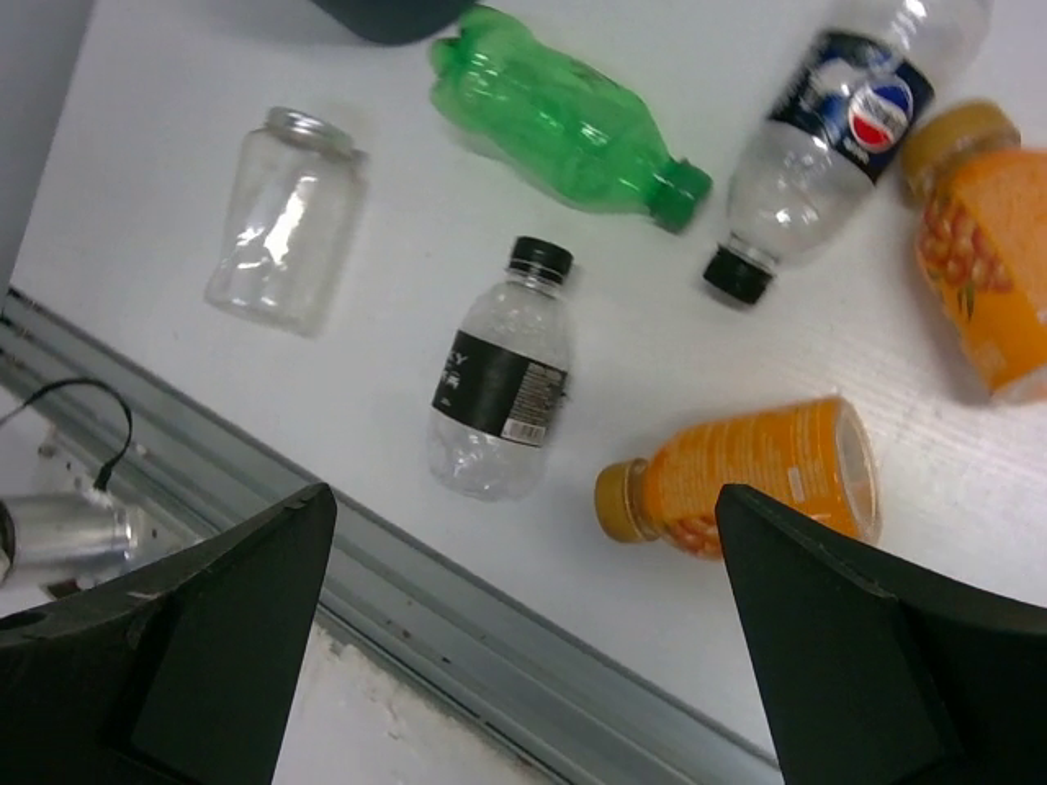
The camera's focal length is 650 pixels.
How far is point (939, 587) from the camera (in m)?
0.083
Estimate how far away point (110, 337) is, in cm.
52.4
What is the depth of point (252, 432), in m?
0.450
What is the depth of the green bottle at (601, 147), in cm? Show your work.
Real size ≈ 16.0 cm
Opposite edges: (445, 40), (694, 211)
Size in the image = √((694 - 445)² + (211 - 40)²) = 302 px
Distance = focal length × real size / size in the image = 650 × 16.0 / 302 = 34.4 cm
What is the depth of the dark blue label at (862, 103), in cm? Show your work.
Real size ≈ 5.0 cm
Opposite edges: (802, 66), (907, 131)
Size in the image = √((907 - 802)² + (131 - 66)²) = 123 px
Distance = focal length × real size / size in the image = 650 × 5.0 / 123 = 26.4 cm
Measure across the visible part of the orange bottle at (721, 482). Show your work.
Real size ≈ 11.9 cm
Opposite edges: (596, 496), (873, 467)
Size in the image = √((873 - 596)² + (496 - 467)²) = 279 px
